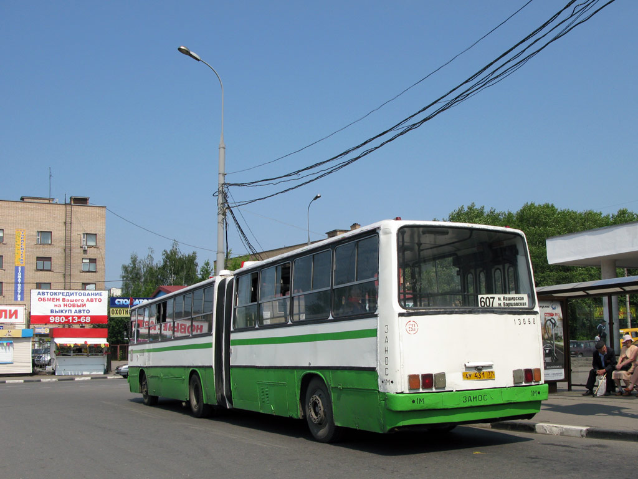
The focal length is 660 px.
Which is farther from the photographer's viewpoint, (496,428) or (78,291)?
(78,291)

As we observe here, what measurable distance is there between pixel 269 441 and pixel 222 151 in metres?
13.2

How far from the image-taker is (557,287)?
15508 mm

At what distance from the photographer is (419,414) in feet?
26.3

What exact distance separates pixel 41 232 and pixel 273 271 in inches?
2129

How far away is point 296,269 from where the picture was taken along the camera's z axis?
415 inches

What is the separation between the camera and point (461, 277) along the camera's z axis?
8.77 meters

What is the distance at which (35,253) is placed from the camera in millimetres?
59062

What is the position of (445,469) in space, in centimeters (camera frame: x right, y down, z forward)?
(141, 258, 736)

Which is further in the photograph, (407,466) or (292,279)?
(292,279)

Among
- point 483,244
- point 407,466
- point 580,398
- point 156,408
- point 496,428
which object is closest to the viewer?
point 407,466

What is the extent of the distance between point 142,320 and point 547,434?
12.9 m

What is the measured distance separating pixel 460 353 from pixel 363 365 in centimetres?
124

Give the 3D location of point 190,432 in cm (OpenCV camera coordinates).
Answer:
(-231, 346, 1180)

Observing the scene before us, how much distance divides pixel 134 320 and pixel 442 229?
46.1ft

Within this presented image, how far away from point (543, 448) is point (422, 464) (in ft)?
6.51

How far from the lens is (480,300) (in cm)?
868

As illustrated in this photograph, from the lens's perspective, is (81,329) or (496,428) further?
(81,329)

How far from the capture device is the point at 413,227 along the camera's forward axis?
28.2 feet

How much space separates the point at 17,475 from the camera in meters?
8.01

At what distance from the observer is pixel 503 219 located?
67.5m

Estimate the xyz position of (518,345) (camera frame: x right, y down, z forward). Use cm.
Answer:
(267, 141, 880)

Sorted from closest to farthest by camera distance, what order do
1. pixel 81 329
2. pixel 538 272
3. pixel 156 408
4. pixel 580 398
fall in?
pixel 580 398 → pixel 156 408 → pixel 81 329 → pixel 538 272
